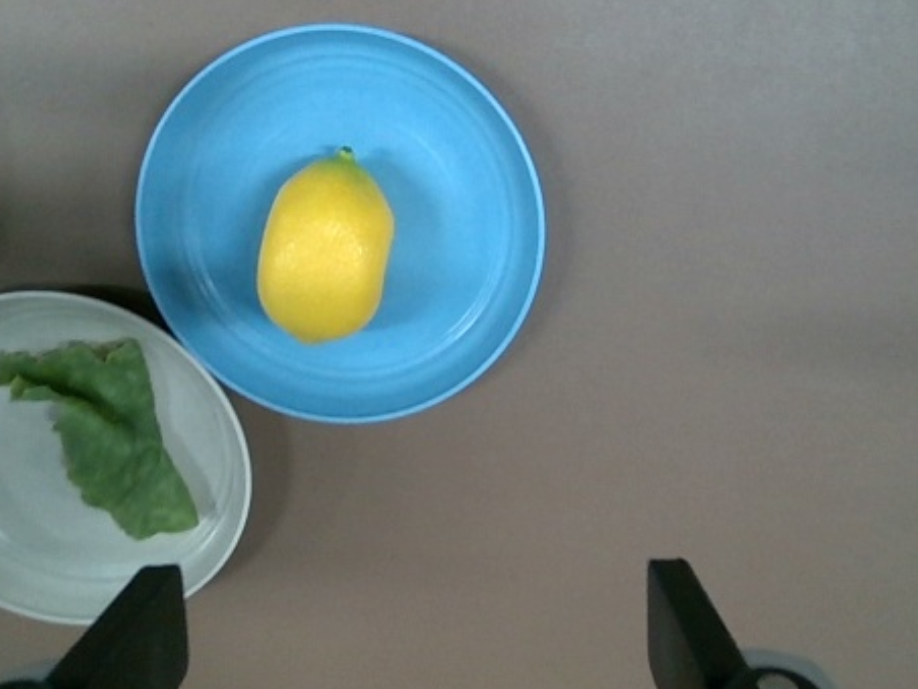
> Suppose a coordinate system puts the lemon at a higher x than the dark green lettuce. Toward which image side, left or right, does x increase?
right
> After turning the printed photo 360 degrees, which side of the lemon is the dark green lettuce on, right or left?
left
> If you ran np.fliplr on the photo, which side would the blue plate @ [299, 94] appear on, left or right?
right
> Would the lemon take up more room on the table than the blue plate @ [299, 94]?
no
> Suppose the robot's fingers can barely span the lemon. Would they span the blue plate @ [299, 94]?
no
